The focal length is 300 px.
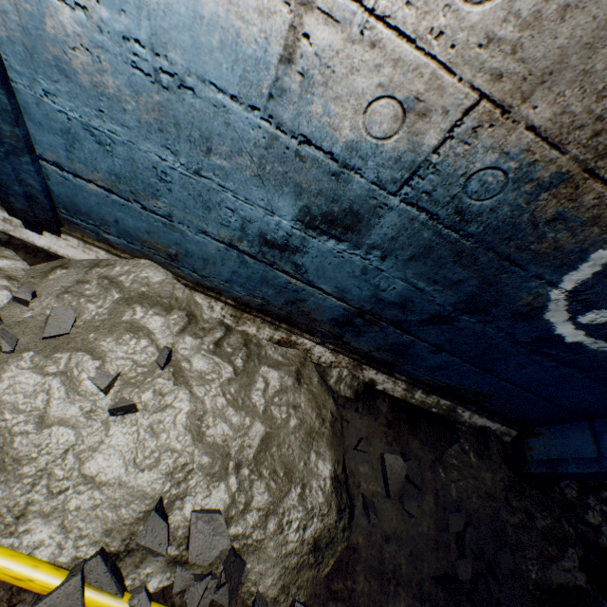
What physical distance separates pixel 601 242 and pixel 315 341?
4.53 feet

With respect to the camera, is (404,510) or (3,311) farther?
(404,510)

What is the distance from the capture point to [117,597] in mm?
1171

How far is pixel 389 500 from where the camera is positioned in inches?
71.9

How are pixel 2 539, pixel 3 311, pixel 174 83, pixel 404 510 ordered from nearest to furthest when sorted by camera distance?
pixel 174 83 < pixel 2 539 < pixel 3 311 < pixel 404 510

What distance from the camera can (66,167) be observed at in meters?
1.27

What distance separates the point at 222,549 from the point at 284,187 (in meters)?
1.52

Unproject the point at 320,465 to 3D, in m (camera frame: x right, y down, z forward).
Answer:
(0.09, 0.88, 1.65)

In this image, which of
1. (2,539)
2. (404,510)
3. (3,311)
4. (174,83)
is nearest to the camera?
(174,83)

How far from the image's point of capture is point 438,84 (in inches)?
29.7

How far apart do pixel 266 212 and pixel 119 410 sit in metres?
1.06

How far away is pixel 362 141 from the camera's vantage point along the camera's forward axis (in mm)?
905

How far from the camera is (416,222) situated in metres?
1.08

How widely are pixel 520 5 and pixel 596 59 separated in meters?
0.21

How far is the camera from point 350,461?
6.03 feet

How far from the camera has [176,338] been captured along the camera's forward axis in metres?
1.68

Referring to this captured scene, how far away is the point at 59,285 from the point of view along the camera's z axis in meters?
1.58

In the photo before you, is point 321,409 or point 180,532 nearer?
point 180,532

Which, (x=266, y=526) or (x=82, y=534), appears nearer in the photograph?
(x=82, y=534)

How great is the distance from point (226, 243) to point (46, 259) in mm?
1083

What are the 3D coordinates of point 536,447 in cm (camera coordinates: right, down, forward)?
(166, 103, 217)

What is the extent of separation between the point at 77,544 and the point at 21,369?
0.75 meters

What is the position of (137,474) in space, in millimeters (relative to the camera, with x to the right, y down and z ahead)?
(-722, 746, 1323)
